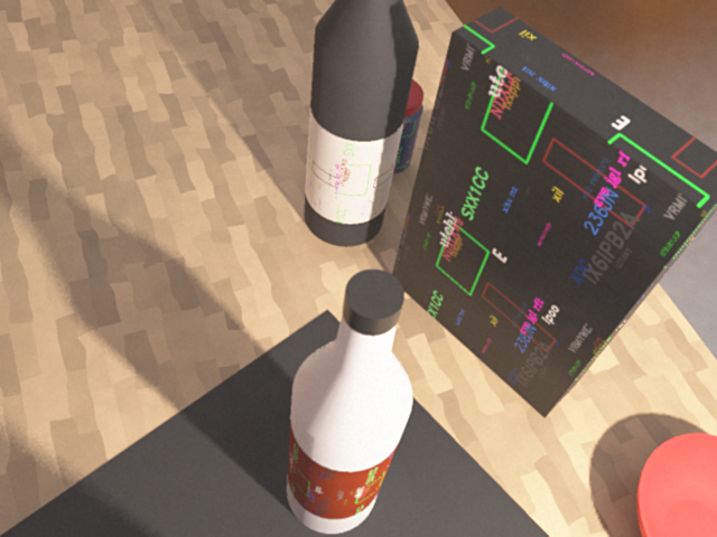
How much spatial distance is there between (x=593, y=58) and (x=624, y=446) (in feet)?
6.495

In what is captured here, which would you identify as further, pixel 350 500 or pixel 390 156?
pixel 390 156

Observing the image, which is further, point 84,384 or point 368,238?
point 368,238

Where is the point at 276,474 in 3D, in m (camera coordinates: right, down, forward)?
(-0.070, 0.175, 0.588)

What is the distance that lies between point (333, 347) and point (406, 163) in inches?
17.21

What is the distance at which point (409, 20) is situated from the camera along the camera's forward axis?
55.6cm

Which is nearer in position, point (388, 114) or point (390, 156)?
point (388, 114)

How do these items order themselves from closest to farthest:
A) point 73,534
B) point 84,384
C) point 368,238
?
1. point 73,534
2. point 84,384
3. point 368,238

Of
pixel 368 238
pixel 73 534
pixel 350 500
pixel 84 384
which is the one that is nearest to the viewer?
pixel 350 500

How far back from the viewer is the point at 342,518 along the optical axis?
0.530m

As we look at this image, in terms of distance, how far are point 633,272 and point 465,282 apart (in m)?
0.182

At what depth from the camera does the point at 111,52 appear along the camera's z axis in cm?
87.7

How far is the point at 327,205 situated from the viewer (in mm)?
690

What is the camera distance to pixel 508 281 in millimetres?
573

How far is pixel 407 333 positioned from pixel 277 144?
287 mm

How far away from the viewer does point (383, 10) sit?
1.738 ft

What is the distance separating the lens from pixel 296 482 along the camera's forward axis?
50.8 cm

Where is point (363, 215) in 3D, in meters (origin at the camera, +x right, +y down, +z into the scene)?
(0.005, -0.054, 0.699)

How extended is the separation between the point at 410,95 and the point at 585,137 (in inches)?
12.85

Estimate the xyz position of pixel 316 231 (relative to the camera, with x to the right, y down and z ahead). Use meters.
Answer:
(-0.044, -0.040, 0.733)

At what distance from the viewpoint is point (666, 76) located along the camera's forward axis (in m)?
2.301

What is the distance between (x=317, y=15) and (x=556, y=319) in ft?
2.024

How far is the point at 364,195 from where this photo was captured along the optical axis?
67.3 cm
